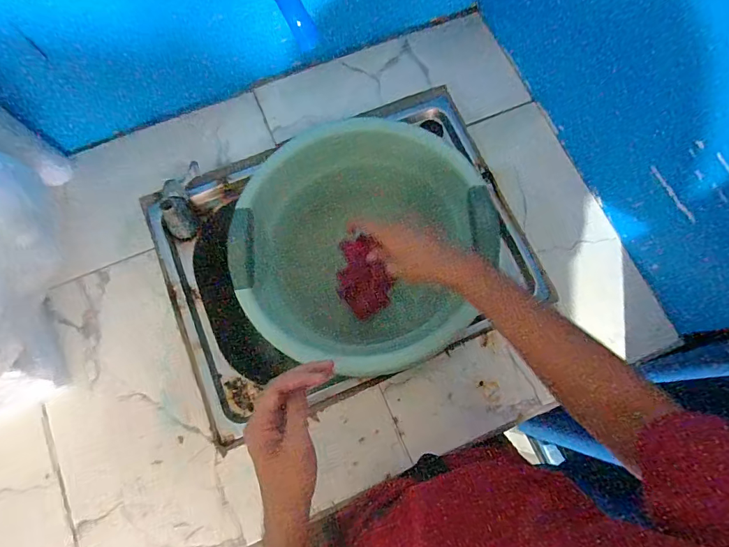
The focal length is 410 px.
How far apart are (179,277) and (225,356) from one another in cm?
13.2

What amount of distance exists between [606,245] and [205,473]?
25.04 inches

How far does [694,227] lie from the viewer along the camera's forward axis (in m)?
0.486

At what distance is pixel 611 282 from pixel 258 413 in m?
0.512

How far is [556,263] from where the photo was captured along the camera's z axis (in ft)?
1.954

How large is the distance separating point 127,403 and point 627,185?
2.393 feet

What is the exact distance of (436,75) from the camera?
668 mm

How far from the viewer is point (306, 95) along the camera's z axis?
2.151 feet

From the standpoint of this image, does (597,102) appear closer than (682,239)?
No

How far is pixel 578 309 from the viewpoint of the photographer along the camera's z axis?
0.581 meters

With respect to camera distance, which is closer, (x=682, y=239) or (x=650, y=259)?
(x=682, y=239)

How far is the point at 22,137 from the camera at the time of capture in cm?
53.9

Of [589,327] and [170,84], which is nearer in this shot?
[589,327]

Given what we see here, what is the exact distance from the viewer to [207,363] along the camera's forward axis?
0.560 metres

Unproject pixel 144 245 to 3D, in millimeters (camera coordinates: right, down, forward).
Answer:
(-316, -40, 594)

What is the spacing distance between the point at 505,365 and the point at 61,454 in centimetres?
58.6

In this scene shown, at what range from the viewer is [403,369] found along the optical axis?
1.810 ft

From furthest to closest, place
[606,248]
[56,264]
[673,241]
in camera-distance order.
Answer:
[606,248] > [673,241] > [56,264]

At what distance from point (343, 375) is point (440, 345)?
136mm

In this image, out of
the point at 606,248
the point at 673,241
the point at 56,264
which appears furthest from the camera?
the point at 606,248

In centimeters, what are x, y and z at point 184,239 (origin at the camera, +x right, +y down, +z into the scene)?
(-25.7, -4.8, 58.9)

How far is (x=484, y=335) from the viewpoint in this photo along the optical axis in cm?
56.1

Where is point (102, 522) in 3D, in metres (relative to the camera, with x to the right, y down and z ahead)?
(-0.324, 0.309, 0.512)
